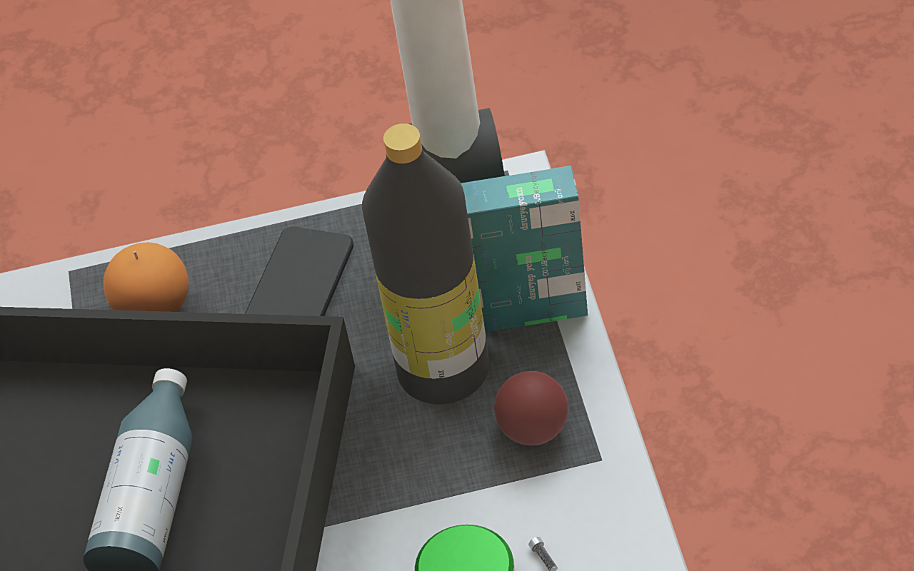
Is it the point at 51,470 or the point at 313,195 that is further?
the point at 313,195

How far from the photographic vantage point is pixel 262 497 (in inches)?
67.50

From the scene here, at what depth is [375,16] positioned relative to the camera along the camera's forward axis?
3.171 meters

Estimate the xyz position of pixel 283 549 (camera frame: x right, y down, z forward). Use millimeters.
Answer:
(-153, 233, 1677)

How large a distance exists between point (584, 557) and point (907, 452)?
39.26 inches

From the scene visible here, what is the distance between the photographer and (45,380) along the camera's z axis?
5.994 feet

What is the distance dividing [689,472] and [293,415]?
2.947ft

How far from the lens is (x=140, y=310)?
1.776 metres

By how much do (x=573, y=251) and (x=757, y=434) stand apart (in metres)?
0.901

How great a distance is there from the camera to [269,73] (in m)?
3.108

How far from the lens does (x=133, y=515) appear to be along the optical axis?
163.8cm

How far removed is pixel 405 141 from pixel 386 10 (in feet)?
5.462

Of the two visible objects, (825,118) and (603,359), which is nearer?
(603,359)

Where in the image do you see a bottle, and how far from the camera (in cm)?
(425, 272), 161.9 cm

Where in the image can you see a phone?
(301, 273)

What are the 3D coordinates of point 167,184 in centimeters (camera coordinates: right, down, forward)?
(-45.2, -15.8, 297.1)

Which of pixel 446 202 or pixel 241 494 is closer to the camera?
pixel 446 202

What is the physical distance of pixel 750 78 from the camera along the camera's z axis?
2.987 meters

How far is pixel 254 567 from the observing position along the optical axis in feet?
5.473
